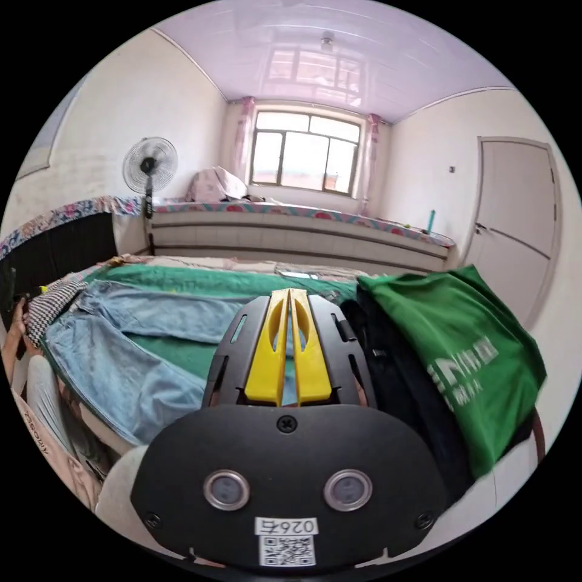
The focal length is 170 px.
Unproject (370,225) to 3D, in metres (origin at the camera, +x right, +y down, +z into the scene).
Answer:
(0.842, -0.750, 1.638)

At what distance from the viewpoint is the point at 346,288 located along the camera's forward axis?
846 millimetres

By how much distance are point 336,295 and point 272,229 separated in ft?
3.84

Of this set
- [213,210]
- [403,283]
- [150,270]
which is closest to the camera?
[403,283]

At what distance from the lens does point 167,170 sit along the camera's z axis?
3.317ft

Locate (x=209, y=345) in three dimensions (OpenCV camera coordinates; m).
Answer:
(-0.247, 0.147, 0.459)

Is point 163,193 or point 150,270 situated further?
point 163,193

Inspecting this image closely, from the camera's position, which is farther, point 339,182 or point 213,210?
point 339,182

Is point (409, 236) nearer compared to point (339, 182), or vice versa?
point (409, 236)

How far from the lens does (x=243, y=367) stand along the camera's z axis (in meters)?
0.07

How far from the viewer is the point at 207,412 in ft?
0.15

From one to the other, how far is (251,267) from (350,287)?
23.46 inches

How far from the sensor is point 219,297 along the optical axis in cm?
68.4

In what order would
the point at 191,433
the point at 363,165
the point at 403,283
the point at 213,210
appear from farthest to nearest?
1. the point at 363,165
2. the point at 213,210
3. the point at 403,283
4. the point at 191,433

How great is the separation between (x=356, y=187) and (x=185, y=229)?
11.611 feet

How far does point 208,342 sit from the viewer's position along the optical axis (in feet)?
1.52

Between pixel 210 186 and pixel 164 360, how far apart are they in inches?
113.16

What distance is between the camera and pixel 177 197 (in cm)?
207.9

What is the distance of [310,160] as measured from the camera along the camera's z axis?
10.218ft

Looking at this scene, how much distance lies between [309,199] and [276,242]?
7.558ft

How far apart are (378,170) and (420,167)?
3.694 ft

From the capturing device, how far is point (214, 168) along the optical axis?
229.9cm

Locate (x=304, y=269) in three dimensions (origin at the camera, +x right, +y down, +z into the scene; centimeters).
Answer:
(7.7, -16.6, 107.6)
